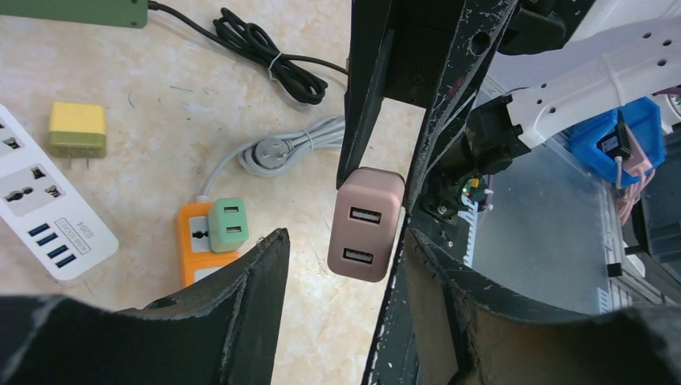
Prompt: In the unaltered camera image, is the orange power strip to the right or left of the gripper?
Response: left

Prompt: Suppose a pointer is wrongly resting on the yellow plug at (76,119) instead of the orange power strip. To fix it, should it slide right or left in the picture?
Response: right

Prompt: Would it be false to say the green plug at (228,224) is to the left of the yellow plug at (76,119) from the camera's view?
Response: yes

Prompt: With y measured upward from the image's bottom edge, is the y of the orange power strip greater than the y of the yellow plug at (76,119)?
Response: no

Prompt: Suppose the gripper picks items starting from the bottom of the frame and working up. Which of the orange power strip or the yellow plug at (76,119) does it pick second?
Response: the yellow plug

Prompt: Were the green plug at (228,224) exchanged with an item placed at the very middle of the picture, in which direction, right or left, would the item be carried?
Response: left

